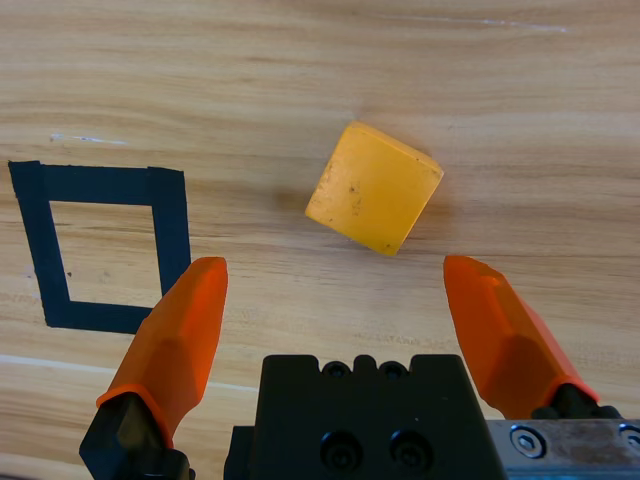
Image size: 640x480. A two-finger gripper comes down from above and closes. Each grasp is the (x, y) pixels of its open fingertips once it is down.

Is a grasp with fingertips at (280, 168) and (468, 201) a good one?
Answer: Yes

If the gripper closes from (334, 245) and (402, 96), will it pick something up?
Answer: Yes

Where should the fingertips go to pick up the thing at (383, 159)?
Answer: [[310, 148], [434, 212]]

